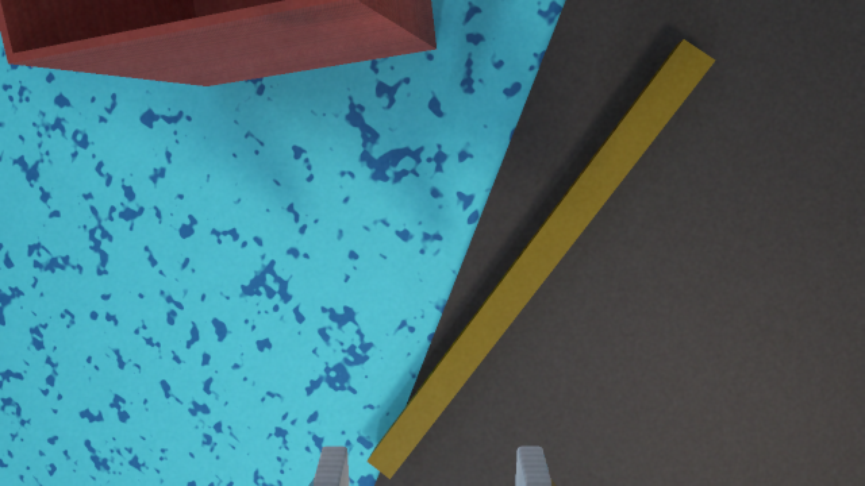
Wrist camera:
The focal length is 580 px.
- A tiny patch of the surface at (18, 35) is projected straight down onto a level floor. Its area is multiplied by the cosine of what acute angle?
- 90°
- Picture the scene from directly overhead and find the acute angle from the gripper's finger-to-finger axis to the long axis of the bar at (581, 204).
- 56°
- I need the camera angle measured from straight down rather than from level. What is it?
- 17°
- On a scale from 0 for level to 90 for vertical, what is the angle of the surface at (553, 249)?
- 0°
